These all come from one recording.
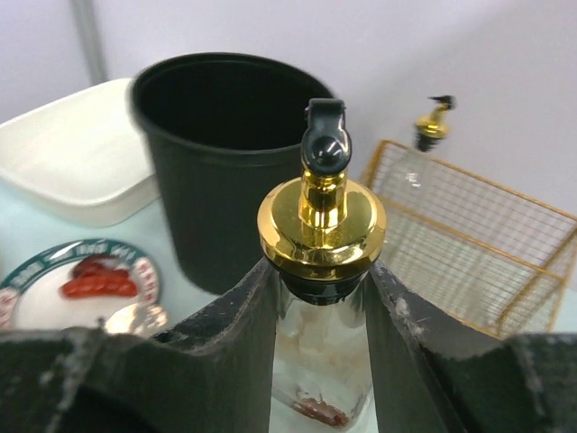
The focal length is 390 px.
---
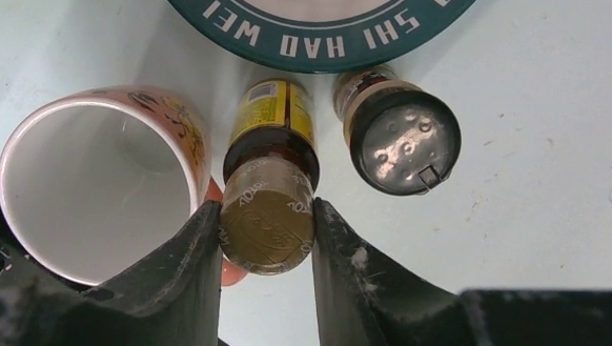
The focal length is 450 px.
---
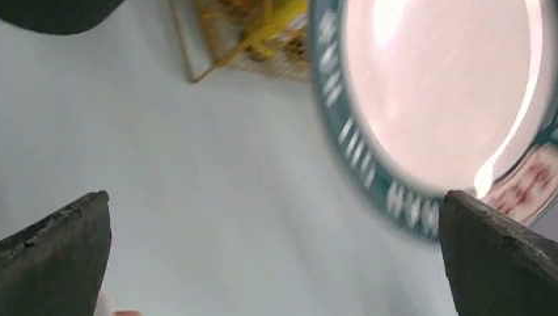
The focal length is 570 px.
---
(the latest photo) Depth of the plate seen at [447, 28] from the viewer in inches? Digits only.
11.0
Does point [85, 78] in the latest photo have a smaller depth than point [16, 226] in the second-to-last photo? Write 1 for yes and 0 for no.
0
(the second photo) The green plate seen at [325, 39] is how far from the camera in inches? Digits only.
9.6
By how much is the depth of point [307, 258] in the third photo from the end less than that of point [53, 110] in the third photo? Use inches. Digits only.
14.1
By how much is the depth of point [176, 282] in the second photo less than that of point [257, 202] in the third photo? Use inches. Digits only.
19.8
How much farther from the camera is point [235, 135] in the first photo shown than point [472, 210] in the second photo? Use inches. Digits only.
11.8
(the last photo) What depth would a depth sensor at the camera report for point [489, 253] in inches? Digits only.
4.5
